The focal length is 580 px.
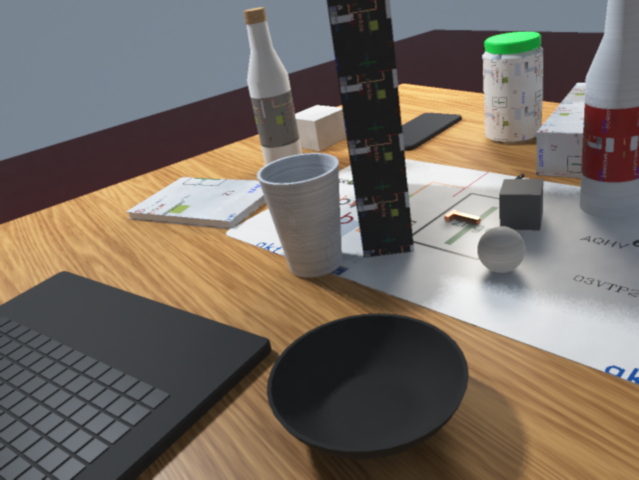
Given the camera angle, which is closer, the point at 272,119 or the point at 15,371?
the point at 15,371

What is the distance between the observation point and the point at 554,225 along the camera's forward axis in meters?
0.60

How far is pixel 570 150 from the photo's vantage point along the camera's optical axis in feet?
2.24

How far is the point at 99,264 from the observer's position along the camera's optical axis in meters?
0.70

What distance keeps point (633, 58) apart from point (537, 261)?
20.3 centimetres

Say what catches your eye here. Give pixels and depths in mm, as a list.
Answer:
- hex key (462, 218): 637 mm
- cube (521, 204): 590 mm
- bottle (270, 92): 824 mm
- jar (513, 87): 786 mm

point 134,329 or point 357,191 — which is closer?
point 134,329

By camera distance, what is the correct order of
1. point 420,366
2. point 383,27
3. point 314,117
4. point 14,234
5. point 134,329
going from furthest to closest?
1. point 314,117
2. point 14,234
3. point 134,329
4. point 383,27
5. point 420,366

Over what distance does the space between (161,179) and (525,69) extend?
575mm

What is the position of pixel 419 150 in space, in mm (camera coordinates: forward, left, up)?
(867, -151, 134)

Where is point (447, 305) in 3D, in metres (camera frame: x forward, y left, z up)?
(0.507, -0.113, -0.057)

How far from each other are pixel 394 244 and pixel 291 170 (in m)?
0.13

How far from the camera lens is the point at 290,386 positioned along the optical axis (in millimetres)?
418

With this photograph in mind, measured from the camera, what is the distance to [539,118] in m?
0.82

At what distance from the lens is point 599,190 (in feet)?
1.93

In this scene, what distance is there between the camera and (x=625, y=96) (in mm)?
536

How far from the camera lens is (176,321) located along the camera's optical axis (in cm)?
53.5

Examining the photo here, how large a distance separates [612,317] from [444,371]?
15.5cm
